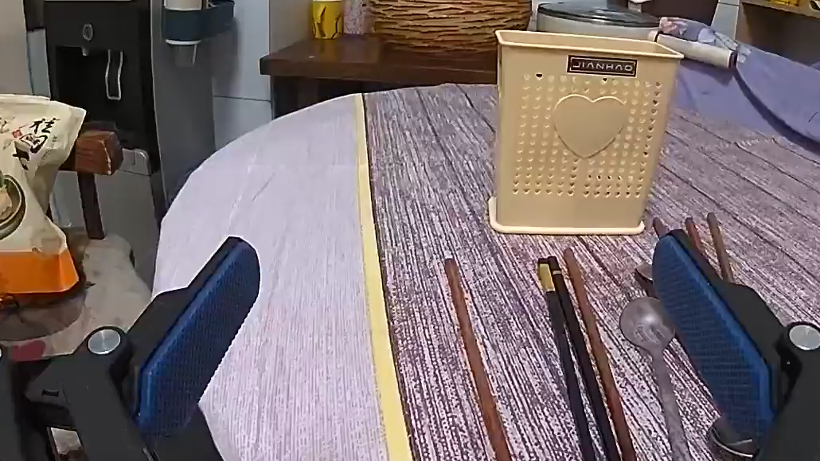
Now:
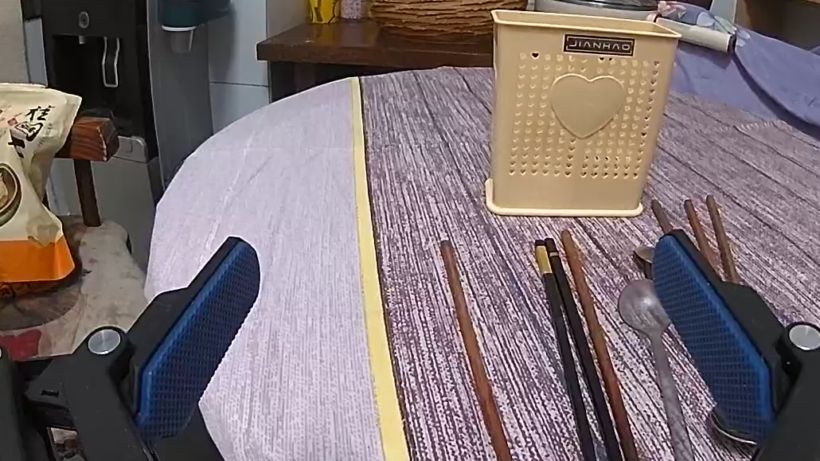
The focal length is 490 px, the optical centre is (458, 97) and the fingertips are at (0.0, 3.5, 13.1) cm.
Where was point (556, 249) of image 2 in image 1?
[558, 267]
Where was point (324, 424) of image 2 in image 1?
[331, 440]
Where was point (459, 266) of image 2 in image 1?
[463, 284]
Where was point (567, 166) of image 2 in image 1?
[570, 185]
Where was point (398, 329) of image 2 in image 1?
[403, 346]
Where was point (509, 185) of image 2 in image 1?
[513, 204]
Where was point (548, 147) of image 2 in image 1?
[551, 167]
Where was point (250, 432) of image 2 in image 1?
[258, 447]
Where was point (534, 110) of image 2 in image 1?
[537, 130]
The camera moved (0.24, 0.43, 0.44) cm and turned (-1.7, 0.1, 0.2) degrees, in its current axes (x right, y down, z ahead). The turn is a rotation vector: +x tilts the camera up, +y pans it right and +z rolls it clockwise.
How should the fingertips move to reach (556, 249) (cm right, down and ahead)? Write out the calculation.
Match in image 1: (558, 267)
Lens distortion: small
Corrected for the turn = (558, 267) rotated by (1.7, -0.1, -0.2) degrees = (557, 250)
Parallax in x = 557 - 556 = 1 px, too small to triangulate
Depth by eye: about 33.0 cm
Right of the camera: about 6.9 cm
Down from the camera: about 10.8 cm
Offset = (right, down, depth) - fingertips = (6.9, 10.8, 33.0) - (0.0, 3.5, 13.1) = (6.9, 7.3, 19.9) cm
If I closed now, would that point be between the fingertips? no
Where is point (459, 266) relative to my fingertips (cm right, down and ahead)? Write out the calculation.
Match in image 1: (463, 284)
Lens distortion: small
Corrected for the turn = (463, 284) rotated by (1.7, -0.1, -0.2) degrees = (463, 268)
Parallax in x = 463 - 459 = 4 px, too small to triangulate
Depth by eye: about 31.8 cm
Right of the camera: about 0.1 cm
Down from the camera: about 11.5 cm
Offset = (right, down, depth) - fingertips = (0.1, 11.5, 31.8) - (0.0, 3.5, 13.1) = (0.1, 8.0, 18.7) cm
If I closed now, would that point be between the fingertips? no
